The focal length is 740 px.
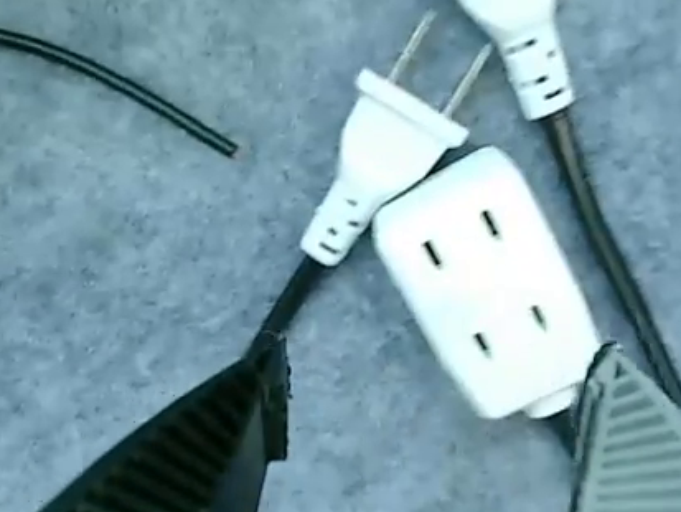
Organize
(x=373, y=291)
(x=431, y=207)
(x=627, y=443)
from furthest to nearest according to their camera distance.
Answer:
(x=373, y=291)
(x=431, y=207)
(x=627, y=443)

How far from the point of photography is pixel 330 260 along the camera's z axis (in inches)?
6.05

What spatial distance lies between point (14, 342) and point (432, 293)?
9.9cm

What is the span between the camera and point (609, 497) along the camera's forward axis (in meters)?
0.089

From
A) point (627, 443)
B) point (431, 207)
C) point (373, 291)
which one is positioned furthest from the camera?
point (373, 291)

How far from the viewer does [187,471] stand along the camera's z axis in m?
0.097

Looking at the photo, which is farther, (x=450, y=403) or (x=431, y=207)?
(x=450, y=403)

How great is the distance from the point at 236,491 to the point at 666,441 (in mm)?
58

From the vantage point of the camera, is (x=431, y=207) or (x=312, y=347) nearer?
(x=431, y=207)

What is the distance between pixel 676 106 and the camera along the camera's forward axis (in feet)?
0.488

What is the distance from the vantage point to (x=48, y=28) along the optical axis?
15.0cm

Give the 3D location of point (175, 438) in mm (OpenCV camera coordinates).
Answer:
(-23, 25, 101)

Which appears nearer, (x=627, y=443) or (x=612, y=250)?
(x=627, y=443)

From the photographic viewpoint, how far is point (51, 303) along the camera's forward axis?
16.8 centimetres

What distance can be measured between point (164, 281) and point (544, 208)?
84mm

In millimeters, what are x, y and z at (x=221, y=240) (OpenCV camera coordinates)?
(-26, -3, 161)

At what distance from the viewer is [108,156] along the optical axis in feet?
0.515

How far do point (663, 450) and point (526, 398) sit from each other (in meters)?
0.051

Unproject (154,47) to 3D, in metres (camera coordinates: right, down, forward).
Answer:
(-0.038, -0.042, 0.150)

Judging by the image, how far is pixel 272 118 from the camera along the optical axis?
15.3 centimetres

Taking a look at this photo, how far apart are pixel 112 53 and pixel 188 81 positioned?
1.6 cm

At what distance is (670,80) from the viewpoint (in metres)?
0.147

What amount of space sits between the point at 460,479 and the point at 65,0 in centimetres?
13.6
